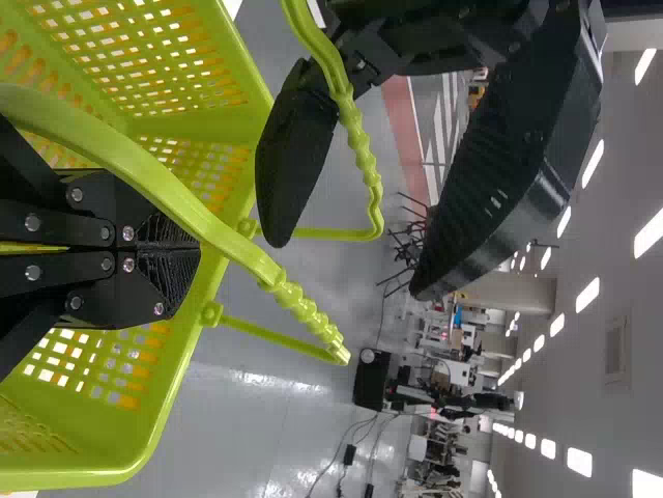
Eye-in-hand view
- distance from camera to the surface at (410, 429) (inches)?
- Maybe 329 inches.
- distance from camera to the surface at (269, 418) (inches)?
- Maybe 100 inches.
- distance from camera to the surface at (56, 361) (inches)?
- Maybe 14 inches.
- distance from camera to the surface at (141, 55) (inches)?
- Maybe 14 inches.
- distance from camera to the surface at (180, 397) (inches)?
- Maybe 68 inches.
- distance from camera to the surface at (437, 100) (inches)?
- Maybe 270 inches.
